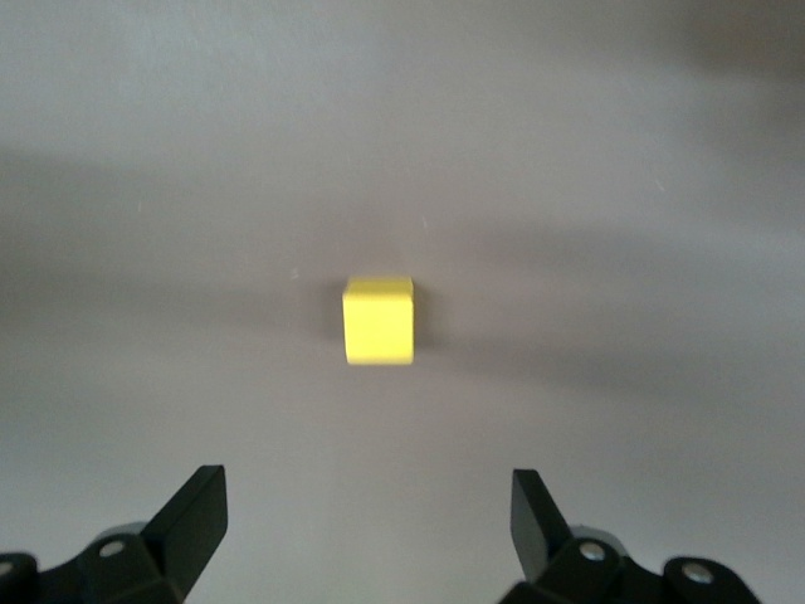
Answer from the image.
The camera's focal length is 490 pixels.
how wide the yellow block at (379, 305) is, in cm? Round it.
About 5 cm across.
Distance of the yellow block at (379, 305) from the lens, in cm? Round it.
35 cm.
